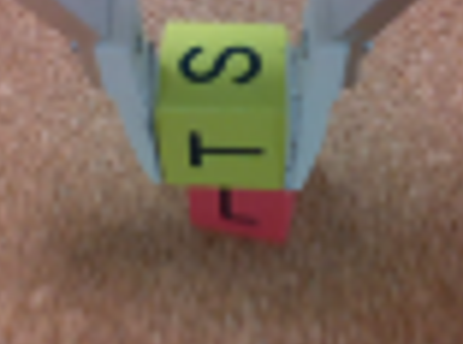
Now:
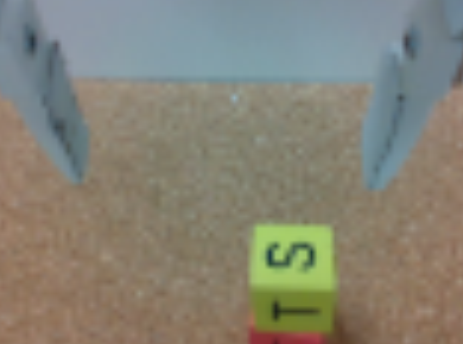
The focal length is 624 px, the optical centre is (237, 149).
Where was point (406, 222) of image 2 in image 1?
[416, 50]
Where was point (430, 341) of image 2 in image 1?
[446, 194]
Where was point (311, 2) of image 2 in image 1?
out of view
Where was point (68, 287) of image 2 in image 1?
out of view
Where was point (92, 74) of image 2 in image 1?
out of view
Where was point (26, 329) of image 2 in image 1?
out of view
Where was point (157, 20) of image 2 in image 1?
out of view
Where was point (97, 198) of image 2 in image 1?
out of view
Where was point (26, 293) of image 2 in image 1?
out of view
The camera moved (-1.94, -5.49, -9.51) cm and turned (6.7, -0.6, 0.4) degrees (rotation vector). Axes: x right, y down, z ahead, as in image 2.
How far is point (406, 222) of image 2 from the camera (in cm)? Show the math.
Match in image 1: (416, 50)
Lens distortion: small
Corrected for the turn = (416, 50) rotated by (-6.7, 0.6, -0.4) degrees = (421, 122)
Disparity in y = 122 - 222 = -100 px
Pixels from centre = 122 - 149 = -27 px
Depth = (focal length * move down - pixels from centre * move ahead) / disparity = (624 * (-5.49) - (-27) * (-9.51)) / (-100) = (-3425.76 - 256.77) / (-100) = -3682.53 / (-100) = 36.8 cm
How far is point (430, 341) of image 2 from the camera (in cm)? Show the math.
Match in image 1: (446, 194)
Lens distortion: small
Corrected for the turn = (446, 194) rotated by (-6.7, 0.6, -0.4) degrees = (457, 267)
Disparity in y = 267 - 341 = -74 px
Pixels from centre = 267 - 149 = 118 px
Depth = (focal length * move down - pixels from centre * move ahead) / disparity = (624 * (-5.49) - 118 * (-9.51)) / (-74) = (-3425.76 - (-1122.18)) / (-74) = -2303.58 / (-74) = 31.1 cm
